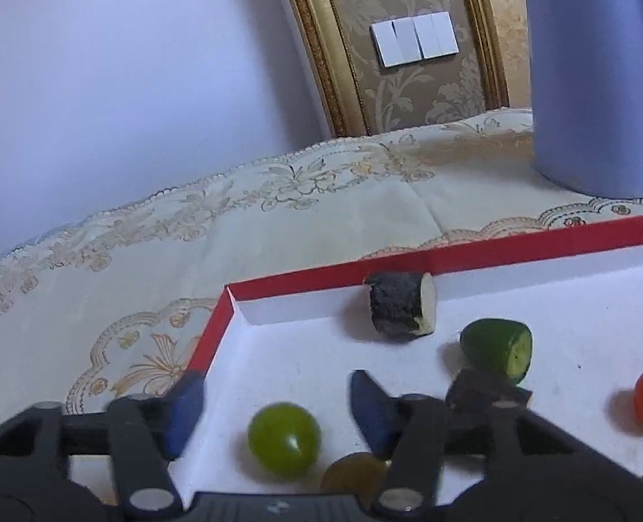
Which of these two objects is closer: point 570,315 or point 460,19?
point 570,315

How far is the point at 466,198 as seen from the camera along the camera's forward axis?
361 mm

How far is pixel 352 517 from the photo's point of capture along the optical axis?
5.7 cm

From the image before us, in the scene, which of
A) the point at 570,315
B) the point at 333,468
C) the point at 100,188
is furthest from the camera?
the point at 100,188

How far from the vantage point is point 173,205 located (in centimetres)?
53.3

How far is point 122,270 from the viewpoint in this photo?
0.413 metres

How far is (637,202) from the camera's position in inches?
11.35

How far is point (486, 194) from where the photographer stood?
35.7cm

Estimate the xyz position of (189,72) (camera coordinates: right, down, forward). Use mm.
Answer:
(-258, -385, 768)

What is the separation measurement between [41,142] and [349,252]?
0.780 metres

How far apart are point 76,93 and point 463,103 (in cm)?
81.0

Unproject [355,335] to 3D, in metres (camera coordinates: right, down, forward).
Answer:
(0.020, 0.044, 0.248)

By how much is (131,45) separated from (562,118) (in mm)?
772

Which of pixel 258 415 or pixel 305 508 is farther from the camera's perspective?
pixel 258 415

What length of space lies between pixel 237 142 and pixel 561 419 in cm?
81.8

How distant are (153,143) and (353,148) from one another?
0.488 metres

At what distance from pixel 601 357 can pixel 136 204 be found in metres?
0.602

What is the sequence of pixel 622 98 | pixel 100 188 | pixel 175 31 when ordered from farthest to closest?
pixel 100 188 → pixel 175 31 → pixel 622 98

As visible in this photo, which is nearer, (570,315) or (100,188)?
(570,315)

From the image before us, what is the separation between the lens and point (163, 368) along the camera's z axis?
266 mm

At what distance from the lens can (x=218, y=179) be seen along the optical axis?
570 millimetres

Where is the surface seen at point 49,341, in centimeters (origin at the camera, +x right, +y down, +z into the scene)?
(-25.0, 7.4, 33.0)

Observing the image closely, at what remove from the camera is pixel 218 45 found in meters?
0.758
